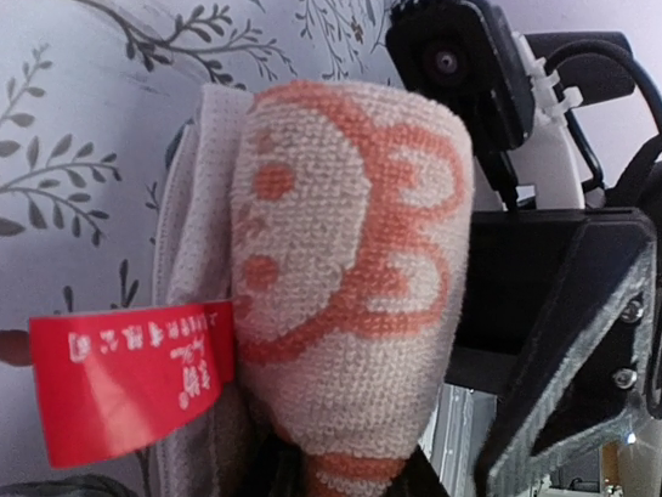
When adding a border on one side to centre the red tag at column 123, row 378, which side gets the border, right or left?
left
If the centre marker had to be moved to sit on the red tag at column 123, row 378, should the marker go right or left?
left
